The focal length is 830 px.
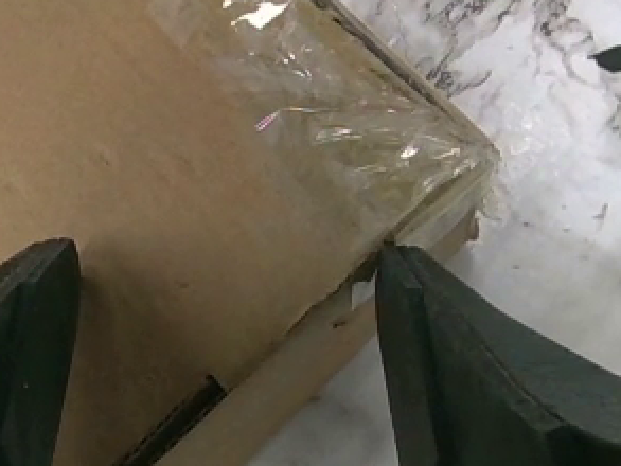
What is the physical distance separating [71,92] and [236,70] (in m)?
0.03

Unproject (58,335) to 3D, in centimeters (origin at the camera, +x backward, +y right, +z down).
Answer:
(-13.4, -4.1, 1.7)

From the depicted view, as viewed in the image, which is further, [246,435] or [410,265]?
[246,435]

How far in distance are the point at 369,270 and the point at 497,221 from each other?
0.213 ft

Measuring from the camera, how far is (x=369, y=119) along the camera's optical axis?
0.507 ft

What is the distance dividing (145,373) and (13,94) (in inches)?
2.54

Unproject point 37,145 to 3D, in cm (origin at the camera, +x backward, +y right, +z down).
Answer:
(-16.3, -5.5, -1.8)

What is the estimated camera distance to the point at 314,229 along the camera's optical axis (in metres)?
0.15

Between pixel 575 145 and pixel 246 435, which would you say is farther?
pixel 575 145

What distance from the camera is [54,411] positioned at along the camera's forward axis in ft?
0.44

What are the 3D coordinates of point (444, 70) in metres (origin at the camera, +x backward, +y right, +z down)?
(-0.220, 0.035, -0.043)

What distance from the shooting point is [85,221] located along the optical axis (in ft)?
0.52

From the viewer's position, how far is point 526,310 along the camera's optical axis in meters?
0.20

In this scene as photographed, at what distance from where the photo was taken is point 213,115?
159mm

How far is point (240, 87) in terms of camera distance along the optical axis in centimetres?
15.9

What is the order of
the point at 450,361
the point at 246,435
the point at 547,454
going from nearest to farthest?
1. the point at 547,454
2. the point at 450,361
3. the point at 246,435

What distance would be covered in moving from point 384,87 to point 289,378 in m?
0.06

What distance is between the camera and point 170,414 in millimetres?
146

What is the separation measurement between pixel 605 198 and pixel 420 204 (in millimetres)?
76

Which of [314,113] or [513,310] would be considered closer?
[314,113]

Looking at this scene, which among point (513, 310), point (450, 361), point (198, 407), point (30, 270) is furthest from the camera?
point (513, 310)

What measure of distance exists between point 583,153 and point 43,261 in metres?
0.14

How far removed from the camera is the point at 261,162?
155 millimetres
